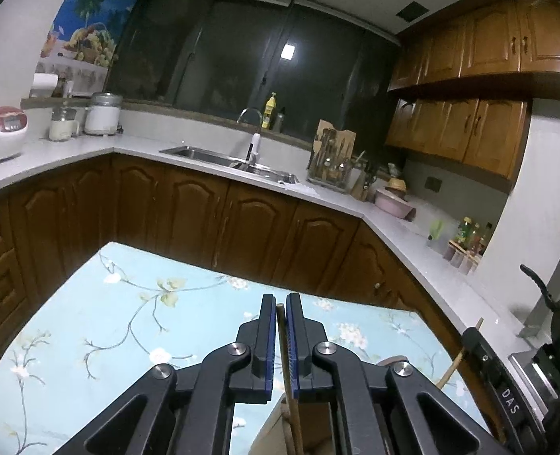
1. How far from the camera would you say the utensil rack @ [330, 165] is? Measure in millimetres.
Around 1531 millimetres.
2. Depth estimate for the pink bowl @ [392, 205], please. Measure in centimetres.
Estimated at 154.3 centimetres.
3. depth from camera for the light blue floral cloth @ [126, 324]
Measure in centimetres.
About 25.2 centimetres.
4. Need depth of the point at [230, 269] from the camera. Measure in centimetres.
The depth is 132.2 centimetres.
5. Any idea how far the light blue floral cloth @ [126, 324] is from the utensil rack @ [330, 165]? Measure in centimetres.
The distance is about 147.6 centimetres.
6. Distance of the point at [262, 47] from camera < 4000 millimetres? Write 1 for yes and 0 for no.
1
